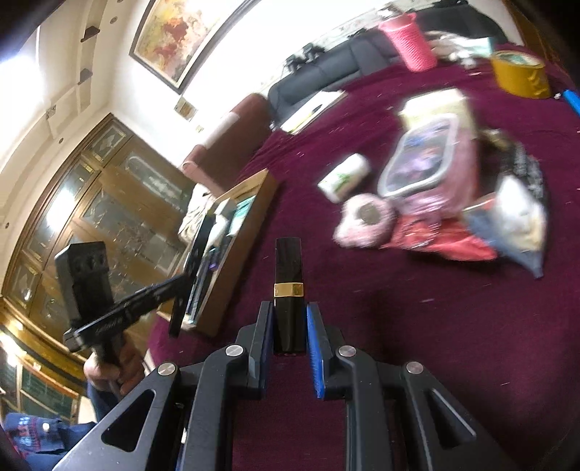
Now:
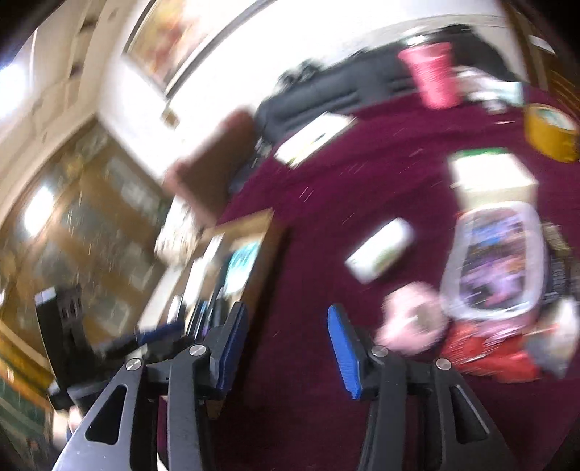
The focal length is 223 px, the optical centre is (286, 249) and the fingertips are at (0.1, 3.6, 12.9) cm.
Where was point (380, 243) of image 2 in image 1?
[339, 171]
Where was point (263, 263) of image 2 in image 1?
[256, 210]
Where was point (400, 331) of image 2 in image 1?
[348, 227]
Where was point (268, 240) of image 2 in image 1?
[261, 192]
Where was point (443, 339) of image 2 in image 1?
[390, 231]
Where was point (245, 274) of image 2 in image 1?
[242, 219]
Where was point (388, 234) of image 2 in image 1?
[347, 164]
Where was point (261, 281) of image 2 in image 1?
[256, 227]
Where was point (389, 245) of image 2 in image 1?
[347, 171]
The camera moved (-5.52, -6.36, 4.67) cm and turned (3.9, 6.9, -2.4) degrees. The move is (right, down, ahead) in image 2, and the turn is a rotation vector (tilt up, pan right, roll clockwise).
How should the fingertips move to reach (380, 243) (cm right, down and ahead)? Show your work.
Same point in image 1: (339, 171)
Lens distortion: small
With the camera's turn undone = (339, 171) rotated by (-3.9, -6.9, 2.4) degrees = (313, 191)
Shift in x = 313 - 380 = -67 px
Pixels from centre = 313 - 286 = 27 px
Depth = (focal length * move right - pixels from centre * move ahead) / shift = (223 * (-5.52) - 27 * 4.67) / (-67) = (-1230.96 - 126.09) / (-67) = -1357.05 / (-67) = 20.3 cm
Right of the camera: about 9.1 cm
Down from the camera: about -0.6 cm
From the fingertips = (right, down, depth) - fingertips = (9.1, -0.6, 20.3) - (0.1, 3.6, 12.9) = (9.0, -4.2, 7.4) cm
Between the fingers? no
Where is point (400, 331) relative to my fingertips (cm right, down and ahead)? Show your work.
Same point in image 1: (348, 227)
Lens distortion: too large to triangulate
Depth: about 14.5 cm
Right of the camera: about 8.6 cm
Down from the camera: about 6.2 cm
From the fingertips = (right, down, depth) - fingertips = (8.6, 6.2, 14.5) - (0.1, 3.6, 12.9) = (8.5, 2.6, 1.6) cm
Between the fingers? no
